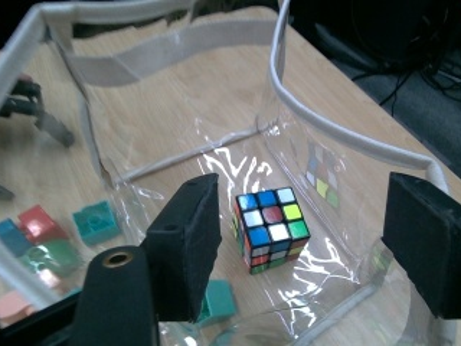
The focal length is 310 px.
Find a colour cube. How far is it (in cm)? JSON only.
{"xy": [271, 229], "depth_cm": 27.6}
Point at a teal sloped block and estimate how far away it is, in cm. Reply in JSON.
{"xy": [95, 219], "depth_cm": 30.2}
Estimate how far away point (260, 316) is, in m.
0.286
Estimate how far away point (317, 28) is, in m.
1.703
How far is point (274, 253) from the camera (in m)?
0.284
